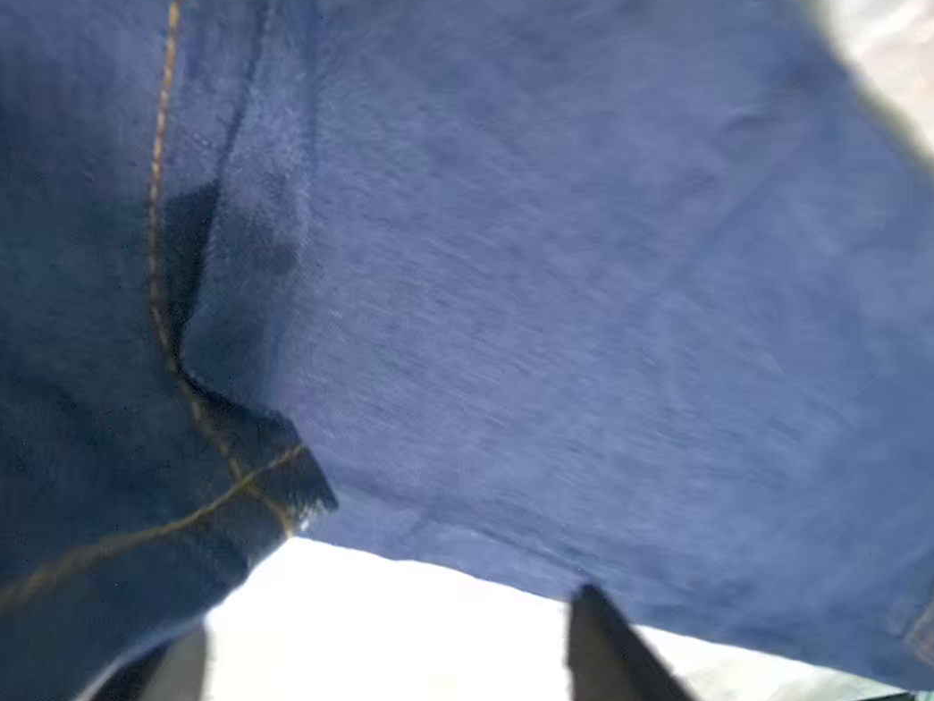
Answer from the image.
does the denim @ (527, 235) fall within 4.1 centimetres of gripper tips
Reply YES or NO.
NO

